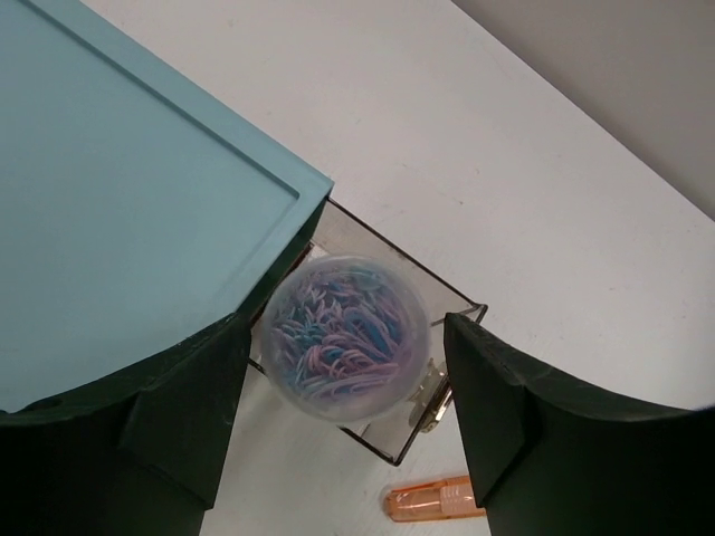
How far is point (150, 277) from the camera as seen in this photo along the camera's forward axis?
16.3 cm

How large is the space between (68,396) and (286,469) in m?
0.24

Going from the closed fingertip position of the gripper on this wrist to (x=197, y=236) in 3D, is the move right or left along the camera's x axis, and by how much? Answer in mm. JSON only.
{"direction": "left", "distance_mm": 58}

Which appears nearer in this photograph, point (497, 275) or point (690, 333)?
point (497, 275)

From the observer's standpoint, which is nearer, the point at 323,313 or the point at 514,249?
the point at 323,313

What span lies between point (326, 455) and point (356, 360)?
17.9 cm

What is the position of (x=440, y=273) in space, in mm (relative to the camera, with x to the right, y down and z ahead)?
(65, -1, 353)

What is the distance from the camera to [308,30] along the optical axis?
1.251 ft

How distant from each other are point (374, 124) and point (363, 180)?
5.4 centimetres

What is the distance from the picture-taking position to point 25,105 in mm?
166

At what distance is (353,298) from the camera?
15.3 cm

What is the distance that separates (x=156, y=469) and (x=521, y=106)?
0.43 meters

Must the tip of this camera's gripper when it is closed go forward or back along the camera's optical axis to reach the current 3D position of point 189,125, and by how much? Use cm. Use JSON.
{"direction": "forward", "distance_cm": 3.1}

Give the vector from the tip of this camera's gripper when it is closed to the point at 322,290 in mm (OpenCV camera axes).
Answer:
(-8, -10, 4)

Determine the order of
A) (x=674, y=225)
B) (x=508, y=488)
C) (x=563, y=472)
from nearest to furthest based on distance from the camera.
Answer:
(x=563, y=472) → (x=508, y=488) → (x=674, y=225)

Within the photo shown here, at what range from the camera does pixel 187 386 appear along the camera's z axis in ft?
0.33

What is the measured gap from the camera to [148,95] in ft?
0.59

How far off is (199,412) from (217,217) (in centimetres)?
9.0

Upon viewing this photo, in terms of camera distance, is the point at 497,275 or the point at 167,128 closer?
the point at 167,128

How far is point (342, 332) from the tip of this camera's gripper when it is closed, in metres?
0.004

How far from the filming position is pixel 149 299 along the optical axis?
0.16m

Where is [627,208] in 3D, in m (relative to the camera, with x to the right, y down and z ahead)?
(0.255, -0.063, 0.415)

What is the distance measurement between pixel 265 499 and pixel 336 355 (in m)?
0.19

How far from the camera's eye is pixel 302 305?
15.3 centimetres

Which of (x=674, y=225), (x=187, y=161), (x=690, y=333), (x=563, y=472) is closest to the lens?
(x=563, y=472)

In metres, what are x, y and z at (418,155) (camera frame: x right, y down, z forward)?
(0.050, -0.102, 0.376)

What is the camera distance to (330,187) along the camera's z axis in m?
0.19
